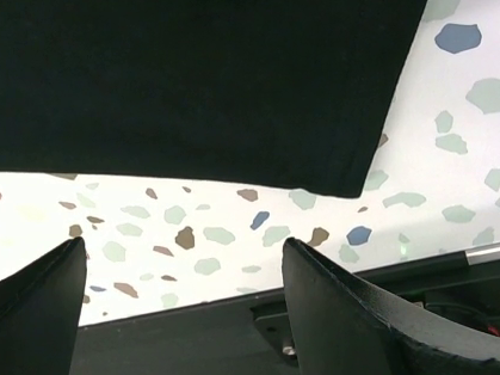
Q: you're the gripper. is the black cloth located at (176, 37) less than 6.2 cm from your fingertips? Return a boolean.
A: False
